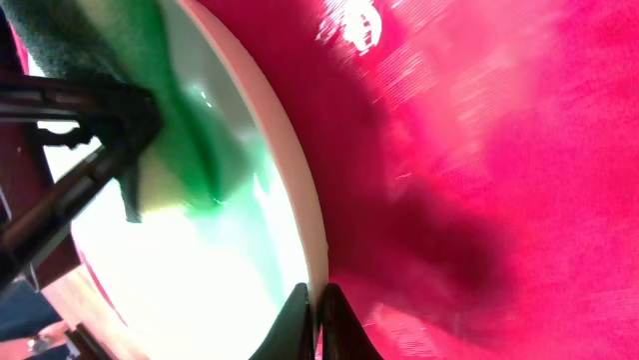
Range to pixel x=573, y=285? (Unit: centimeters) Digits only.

6.6

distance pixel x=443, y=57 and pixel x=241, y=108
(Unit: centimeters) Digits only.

6.0

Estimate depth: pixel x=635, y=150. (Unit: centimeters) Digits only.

5.4

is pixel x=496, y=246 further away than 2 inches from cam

Yes

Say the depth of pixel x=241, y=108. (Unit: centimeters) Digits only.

10.1

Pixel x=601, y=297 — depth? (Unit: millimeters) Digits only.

64

